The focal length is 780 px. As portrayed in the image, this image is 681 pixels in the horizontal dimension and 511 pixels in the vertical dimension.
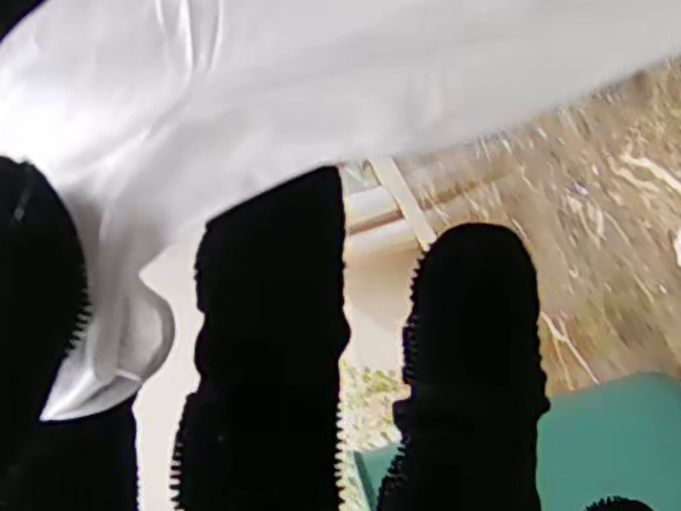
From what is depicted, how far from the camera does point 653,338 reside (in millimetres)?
380

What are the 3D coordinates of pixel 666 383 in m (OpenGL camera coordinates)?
(0.137, -0.057, -0.360)

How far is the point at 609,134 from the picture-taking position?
352 mm

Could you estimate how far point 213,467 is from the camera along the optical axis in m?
0.108

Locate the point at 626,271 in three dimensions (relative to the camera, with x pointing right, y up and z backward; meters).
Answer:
(0.126, -0.009, -0.382)

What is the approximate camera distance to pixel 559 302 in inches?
19.63

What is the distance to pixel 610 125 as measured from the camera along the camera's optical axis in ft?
1.134

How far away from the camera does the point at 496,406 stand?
124 millimetres

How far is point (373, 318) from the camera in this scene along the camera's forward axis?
0.993m

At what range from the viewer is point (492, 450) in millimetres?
122

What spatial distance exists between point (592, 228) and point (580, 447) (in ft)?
0.389

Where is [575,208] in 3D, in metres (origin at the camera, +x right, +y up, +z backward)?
(0.112, 0.021, -0.416)

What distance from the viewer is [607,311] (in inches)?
16.73
